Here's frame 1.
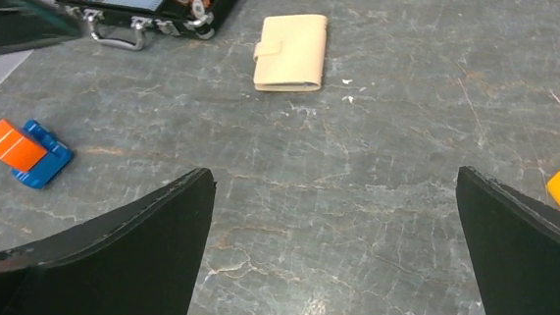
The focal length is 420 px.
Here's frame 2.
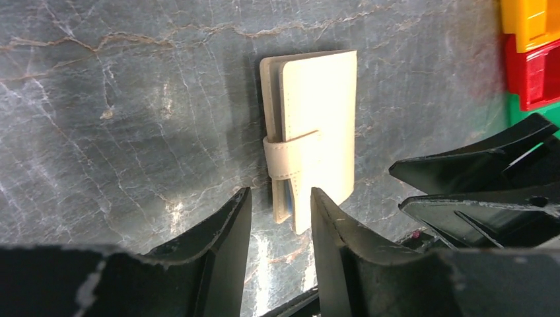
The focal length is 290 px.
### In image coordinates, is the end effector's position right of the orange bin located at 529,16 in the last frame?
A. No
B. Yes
A

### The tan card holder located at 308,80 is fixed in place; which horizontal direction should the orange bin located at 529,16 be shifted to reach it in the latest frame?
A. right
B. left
B

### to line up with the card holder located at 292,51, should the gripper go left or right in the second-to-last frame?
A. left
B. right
A

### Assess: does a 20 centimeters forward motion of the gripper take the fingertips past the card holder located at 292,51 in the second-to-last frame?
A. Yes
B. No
B

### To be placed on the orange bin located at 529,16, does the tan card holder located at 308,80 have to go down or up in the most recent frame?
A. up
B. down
A

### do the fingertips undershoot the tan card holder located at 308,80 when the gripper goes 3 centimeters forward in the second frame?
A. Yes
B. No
A

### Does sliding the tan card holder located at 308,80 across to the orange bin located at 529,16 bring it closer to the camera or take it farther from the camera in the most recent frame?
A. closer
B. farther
B

